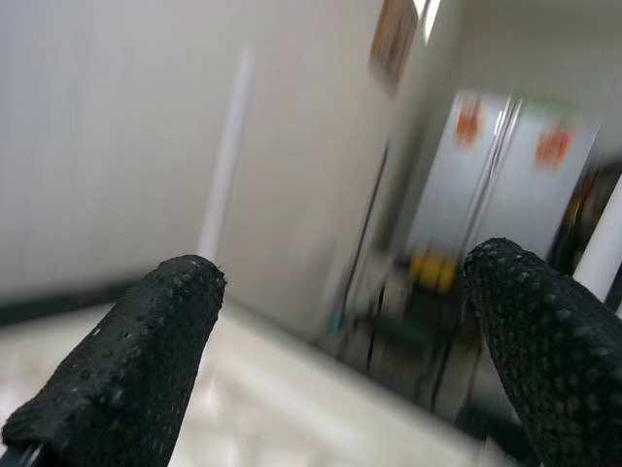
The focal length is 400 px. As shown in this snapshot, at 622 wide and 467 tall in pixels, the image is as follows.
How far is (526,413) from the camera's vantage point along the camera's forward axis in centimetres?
7.1

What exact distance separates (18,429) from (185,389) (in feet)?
0.09

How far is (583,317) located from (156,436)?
0.07 meters

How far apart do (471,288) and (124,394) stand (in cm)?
7.5

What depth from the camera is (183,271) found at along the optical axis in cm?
8.1

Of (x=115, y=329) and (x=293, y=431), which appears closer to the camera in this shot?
(x=115, y=329)

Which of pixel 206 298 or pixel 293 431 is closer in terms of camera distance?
pixel 206 298

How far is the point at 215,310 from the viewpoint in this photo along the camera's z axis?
92 mm

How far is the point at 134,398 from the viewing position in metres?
0.06

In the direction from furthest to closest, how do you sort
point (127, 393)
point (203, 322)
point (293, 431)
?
point (293, 431), point (203, 322), point (127, 393)

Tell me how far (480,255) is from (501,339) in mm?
19

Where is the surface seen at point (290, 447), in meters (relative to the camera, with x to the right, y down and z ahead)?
(-0.023, 0.219, 0.404)

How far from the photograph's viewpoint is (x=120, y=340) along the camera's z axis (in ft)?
0.21

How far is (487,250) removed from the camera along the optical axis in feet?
0.29

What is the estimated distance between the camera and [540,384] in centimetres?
6.9

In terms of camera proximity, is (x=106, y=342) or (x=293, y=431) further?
(x=293, y=431)

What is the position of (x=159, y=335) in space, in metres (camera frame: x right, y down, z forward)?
(-0.026, 0.017, 0.067)

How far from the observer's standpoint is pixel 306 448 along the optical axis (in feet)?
1.34

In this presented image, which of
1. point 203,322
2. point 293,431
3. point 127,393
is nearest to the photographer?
point 127,393

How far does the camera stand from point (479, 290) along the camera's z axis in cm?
8.9

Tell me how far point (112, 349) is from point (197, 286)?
0.076 feet

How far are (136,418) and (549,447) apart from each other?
0.07 m

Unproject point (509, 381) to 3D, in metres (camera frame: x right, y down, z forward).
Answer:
(0.039, 0.029, 0.078)
